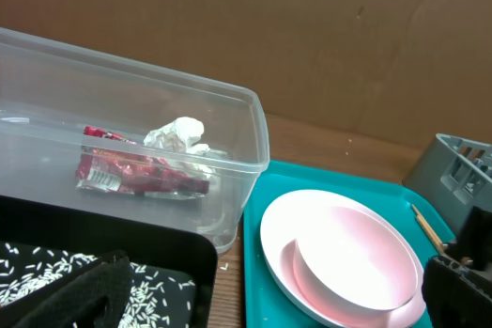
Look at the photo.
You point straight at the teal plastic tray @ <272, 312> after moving 0.005 m to the left and 0.164 m down.
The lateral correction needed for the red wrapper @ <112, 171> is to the left.
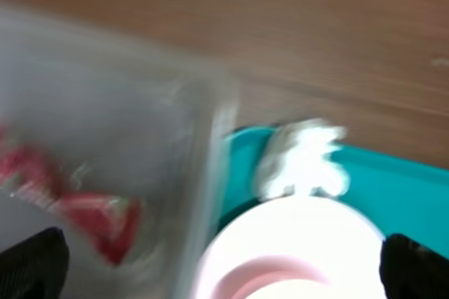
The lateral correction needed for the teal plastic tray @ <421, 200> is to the right.
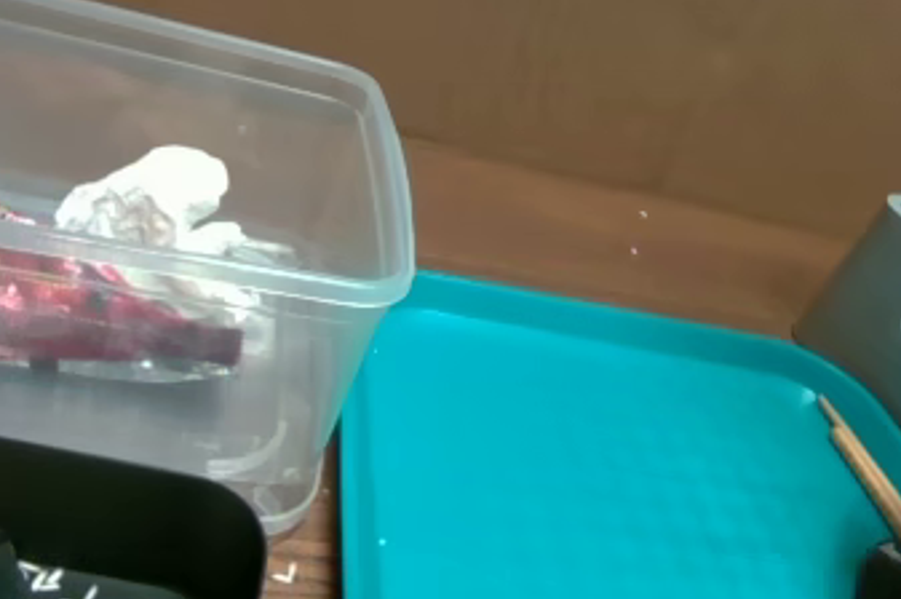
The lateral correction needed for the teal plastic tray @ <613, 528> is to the right.
